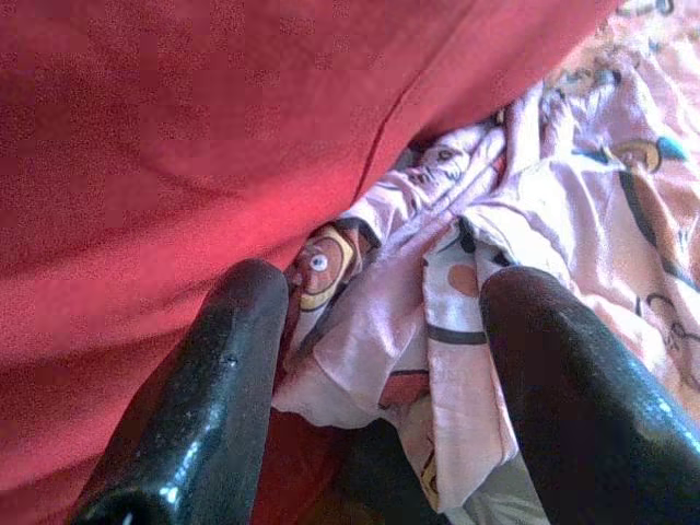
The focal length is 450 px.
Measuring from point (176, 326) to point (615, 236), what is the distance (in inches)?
15.06

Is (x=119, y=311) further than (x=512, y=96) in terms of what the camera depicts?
No

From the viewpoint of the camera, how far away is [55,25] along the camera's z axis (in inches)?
2.43

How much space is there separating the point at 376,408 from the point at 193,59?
1.032 ft

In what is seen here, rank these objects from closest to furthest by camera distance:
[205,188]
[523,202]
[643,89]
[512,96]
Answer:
[205,188]
[523,202]
[512,96]
[643,89]

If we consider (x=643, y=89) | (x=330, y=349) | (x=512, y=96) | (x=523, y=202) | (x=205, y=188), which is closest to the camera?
(x=205, y=188)

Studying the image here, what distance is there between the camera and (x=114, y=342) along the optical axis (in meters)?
0.129

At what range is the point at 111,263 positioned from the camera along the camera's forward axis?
4.28 inches

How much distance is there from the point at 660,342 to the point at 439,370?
0.194 metres

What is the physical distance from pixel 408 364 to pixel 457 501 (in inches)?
4.06

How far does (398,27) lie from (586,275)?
1.071ft

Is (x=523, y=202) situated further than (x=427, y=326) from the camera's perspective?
Yes

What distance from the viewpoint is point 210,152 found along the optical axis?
0.358 feet

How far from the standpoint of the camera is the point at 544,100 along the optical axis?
0.616 m

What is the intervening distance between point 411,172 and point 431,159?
0.039 m

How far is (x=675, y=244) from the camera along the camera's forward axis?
378mm

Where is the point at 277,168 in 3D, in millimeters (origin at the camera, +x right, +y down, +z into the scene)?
(-24, -30, 142)

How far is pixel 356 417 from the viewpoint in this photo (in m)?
0.365

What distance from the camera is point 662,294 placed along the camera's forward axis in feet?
1.232

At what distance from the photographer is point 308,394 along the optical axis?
0.336m

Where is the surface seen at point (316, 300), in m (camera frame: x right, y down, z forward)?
(-0.026, 0.027, 0.311)

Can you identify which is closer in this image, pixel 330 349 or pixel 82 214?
pixel 82 214

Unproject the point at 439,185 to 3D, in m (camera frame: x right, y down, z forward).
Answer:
(0.076, -0.068, 0.390)
